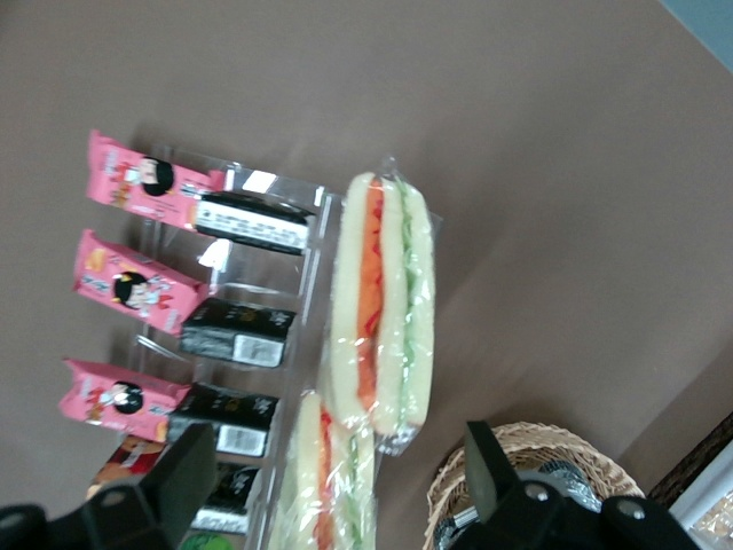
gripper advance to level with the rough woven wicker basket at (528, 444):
0.24 meters
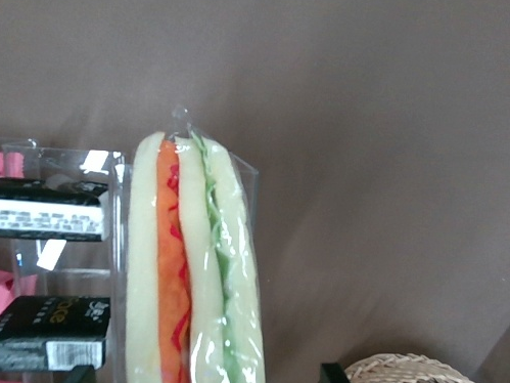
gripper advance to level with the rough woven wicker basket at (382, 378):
0.20 meters
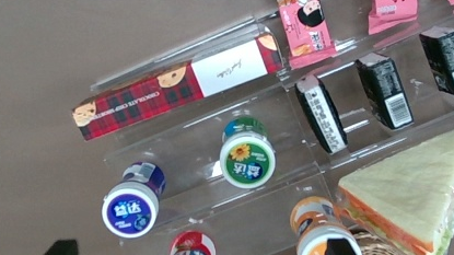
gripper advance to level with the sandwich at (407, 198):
0.21 meters
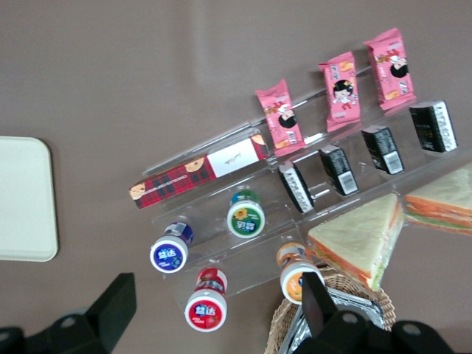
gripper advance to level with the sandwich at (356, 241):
0.21 meters
